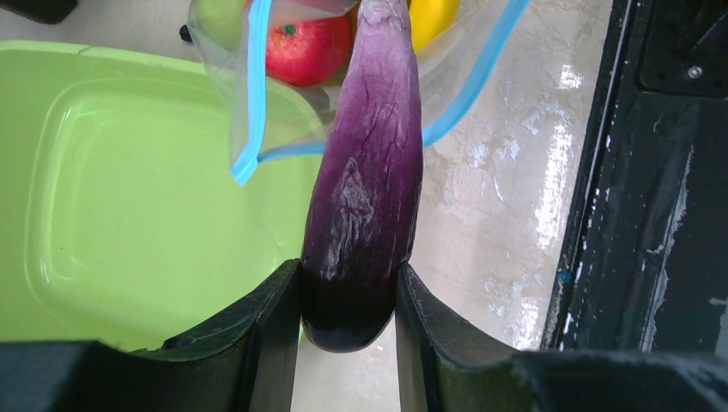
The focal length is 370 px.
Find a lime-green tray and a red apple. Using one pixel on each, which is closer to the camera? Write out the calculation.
Lime-green tray: pixel (140, 242), depth ~ 38.8 cm
Red apple: pixel (309, 45), depth ~ 25.6 cm
Compare the depths: 25.6 < 38.8
Closer: red apple
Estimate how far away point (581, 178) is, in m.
0.317
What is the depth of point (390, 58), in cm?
14.3
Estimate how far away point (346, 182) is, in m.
0.133
